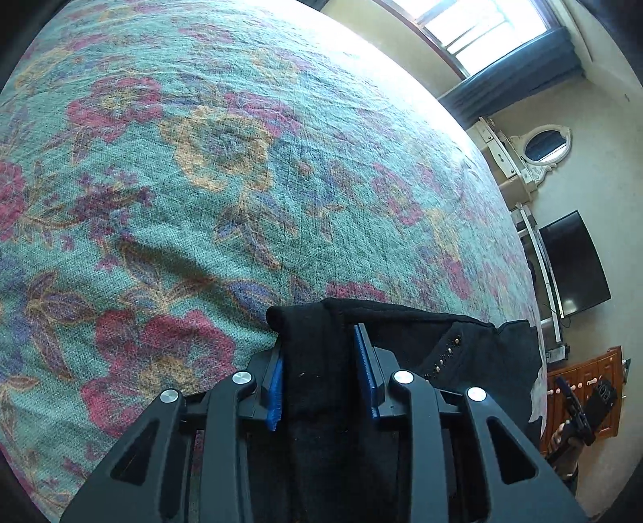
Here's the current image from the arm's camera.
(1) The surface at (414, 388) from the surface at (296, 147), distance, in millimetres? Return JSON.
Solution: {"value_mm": 207}
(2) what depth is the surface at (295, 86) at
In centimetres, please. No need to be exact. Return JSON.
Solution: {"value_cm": 25}
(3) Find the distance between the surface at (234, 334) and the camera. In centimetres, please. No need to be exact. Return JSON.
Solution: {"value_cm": 12}
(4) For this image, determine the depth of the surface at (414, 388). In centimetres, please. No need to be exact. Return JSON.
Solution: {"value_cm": 7}
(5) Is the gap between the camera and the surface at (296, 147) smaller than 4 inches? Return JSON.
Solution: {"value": false}
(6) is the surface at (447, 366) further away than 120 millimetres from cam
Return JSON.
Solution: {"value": true}
